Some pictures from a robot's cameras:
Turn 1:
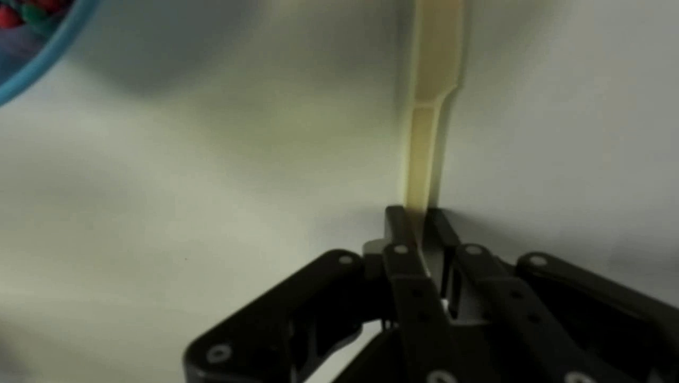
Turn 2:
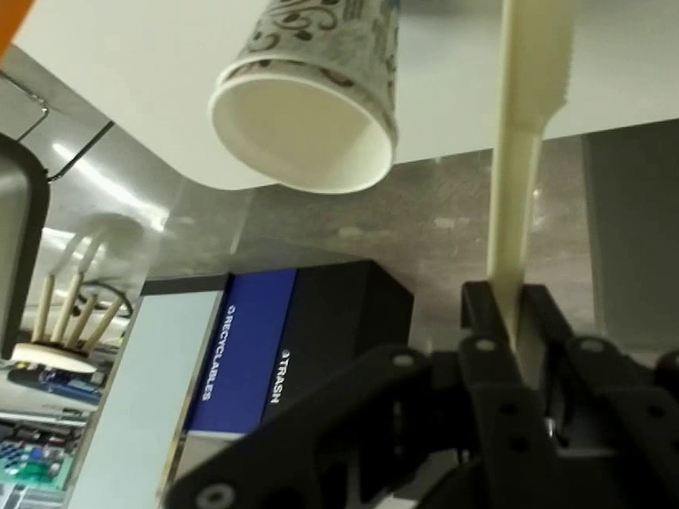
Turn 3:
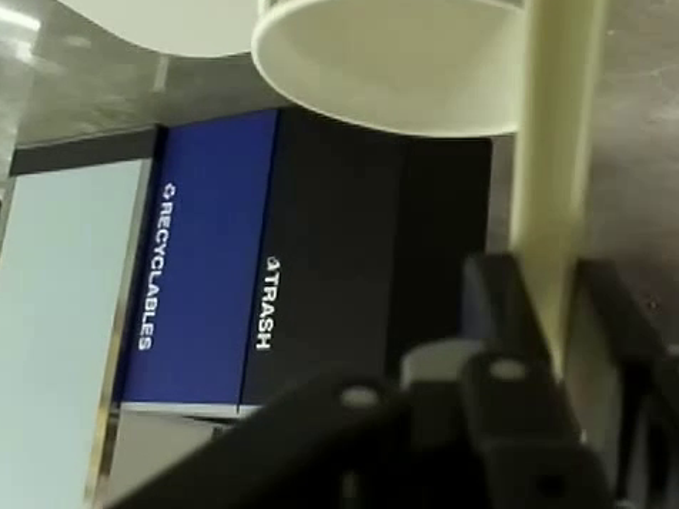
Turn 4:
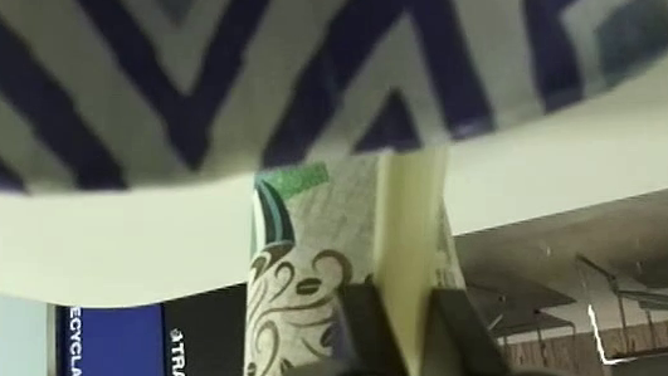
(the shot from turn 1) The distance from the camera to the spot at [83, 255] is 197 millimetres.
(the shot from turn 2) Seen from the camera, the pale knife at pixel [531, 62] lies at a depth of 139 millimetres.
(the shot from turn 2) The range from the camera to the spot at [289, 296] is 2601 millimetres.
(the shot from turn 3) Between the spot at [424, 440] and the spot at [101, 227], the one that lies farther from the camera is the spot at [101, 227].
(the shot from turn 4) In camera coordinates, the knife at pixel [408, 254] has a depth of 165 millimetres.
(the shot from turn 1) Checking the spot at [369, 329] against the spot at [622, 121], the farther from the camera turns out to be the spot at [369, 329].
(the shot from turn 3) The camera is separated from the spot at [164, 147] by 2837 millimetres.
